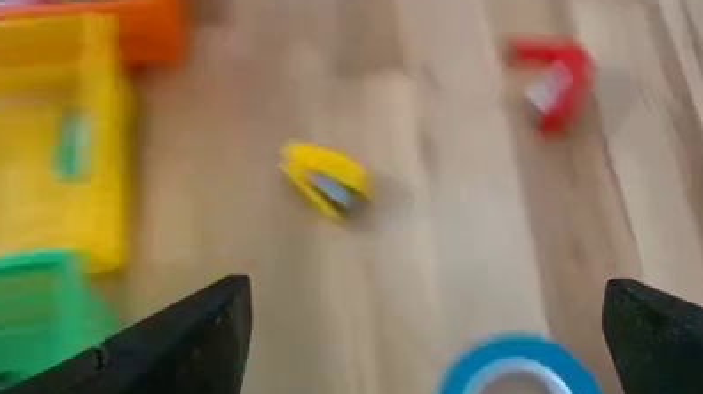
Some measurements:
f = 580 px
camera range to the spot at (197, 43) - 0.31 metres.
camera range to the spot at (283, 348) - 0.25 metres.
camera range to the spot at (25, 98) - 0.30 metres.
camera range to the spot at (112, 119) - 0.26 metres.
